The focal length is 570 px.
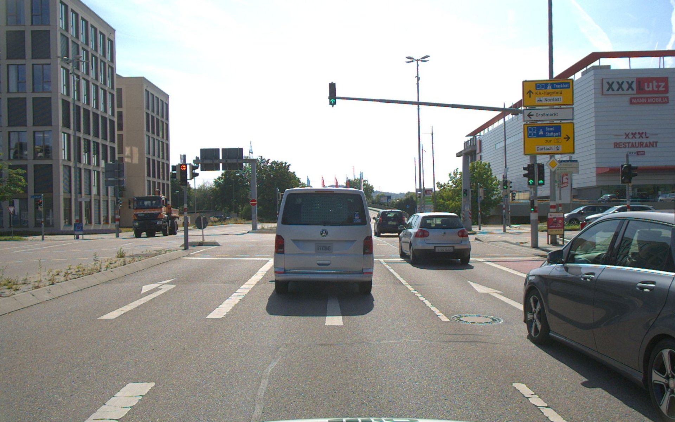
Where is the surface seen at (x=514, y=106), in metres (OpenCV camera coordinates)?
(6.86, -3.86, 22.65)

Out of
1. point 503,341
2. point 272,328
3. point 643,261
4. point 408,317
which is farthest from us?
point 408,317

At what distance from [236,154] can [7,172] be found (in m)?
31.0

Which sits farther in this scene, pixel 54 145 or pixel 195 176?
pixel 54 145

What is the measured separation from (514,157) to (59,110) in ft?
183

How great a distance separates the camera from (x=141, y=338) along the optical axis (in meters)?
6.83

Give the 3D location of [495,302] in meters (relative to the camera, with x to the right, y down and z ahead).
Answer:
(2.61, 1.54, 9.70)

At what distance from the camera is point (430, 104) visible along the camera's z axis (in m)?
22.7

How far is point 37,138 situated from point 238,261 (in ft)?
183

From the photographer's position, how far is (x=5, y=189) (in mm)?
51473

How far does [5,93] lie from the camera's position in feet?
205

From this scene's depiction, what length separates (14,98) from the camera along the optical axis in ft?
205

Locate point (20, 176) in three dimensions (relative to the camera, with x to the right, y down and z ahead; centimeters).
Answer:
(-2988, -273, 5264)

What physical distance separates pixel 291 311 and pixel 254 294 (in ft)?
5.85

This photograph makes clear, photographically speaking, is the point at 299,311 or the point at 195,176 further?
the point at 195,176

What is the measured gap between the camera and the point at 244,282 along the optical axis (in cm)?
1234

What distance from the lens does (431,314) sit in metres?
8.52

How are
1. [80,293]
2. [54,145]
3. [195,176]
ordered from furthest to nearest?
1. [54,145]
2. [195,176]
3. [80,293]

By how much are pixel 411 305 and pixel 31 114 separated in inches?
2549

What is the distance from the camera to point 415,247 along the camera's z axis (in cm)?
1656

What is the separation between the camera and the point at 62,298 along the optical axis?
9.91 meters

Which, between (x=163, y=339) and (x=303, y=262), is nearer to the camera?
(x=163, y=339)

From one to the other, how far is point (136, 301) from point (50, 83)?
2453 inches
